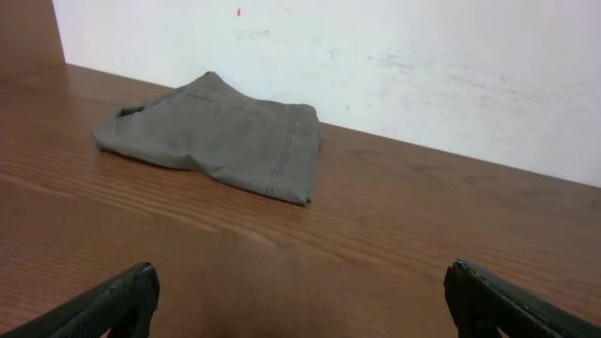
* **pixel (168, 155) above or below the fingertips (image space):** above
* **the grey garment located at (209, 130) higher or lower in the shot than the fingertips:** higher
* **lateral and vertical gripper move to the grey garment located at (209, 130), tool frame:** 12.5 cm left, 6.2 cm down
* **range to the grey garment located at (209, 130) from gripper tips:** 34.9 cm
